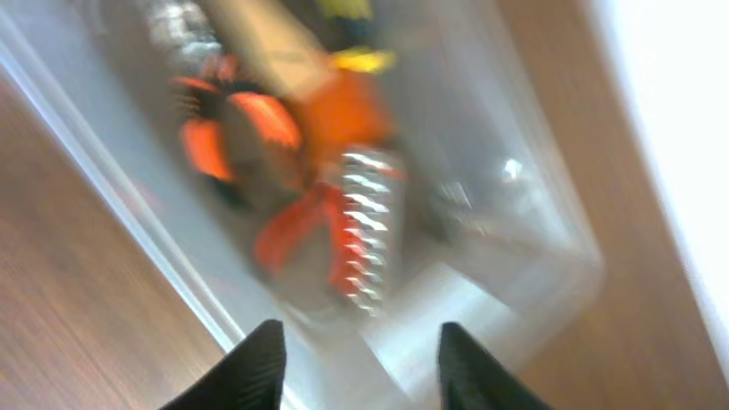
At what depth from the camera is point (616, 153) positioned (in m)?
0.34

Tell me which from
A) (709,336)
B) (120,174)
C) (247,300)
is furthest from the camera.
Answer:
(709,336)

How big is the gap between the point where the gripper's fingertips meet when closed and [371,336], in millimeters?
206

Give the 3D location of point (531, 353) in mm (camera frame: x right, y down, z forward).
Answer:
(154, 136, 332)

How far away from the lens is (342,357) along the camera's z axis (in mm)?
283

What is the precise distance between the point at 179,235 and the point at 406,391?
213mm

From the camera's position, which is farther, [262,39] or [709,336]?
[709,336]

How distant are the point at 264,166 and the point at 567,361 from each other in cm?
32.5

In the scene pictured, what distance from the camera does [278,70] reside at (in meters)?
0.25

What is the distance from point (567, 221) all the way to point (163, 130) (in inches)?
13.08

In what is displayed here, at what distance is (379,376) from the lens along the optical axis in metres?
0.29

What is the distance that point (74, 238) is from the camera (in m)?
0.23

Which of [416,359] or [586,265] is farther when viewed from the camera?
[586,265]

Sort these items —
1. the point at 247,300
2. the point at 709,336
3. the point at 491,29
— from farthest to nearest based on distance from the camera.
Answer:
the point at 709,336
the point at 491,29
the point at 247,300

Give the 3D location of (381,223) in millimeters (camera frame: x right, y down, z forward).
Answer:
(14, 14, 259)

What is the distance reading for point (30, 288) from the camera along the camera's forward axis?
0.23 m

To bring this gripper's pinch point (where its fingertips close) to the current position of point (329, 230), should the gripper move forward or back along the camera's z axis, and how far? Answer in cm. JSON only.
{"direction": "forward", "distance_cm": 17.7}

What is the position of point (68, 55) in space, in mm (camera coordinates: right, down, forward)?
(-176, -89, 220)

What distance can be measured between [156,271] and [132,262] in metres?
0.02

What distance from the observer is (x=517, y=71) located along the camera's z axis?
11.89 inches

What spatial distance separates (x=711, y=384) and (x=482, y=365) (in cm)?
51.5

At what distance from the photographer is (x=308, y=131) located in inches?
10.20

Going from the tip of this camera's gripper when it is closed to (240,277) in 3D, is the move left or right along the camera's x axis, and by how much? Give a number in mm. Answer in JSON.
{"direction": "left", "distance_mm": 84}

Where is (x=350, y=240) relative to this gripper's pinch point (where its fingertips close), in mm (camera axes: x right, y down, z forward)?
(-7, -9, 162)

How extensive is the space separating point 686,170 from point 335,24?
0.34 m

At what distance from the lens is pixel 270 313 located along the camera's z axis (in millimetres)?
266

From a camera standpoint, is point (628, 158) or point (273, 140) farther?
point (628, 158)
